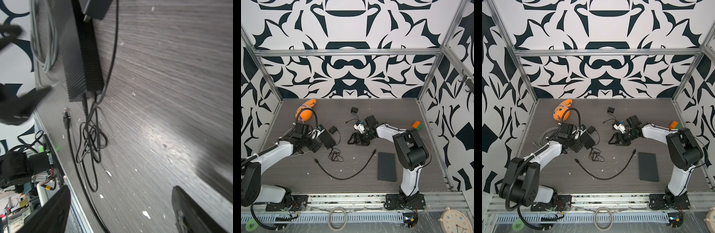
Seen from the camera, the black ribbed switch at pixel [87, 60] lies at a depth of 16.7 cm.
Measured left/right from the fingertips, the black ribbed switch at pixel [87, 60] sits 4.0 cm left.
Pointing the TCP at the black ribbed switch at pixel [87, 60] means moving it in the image up.
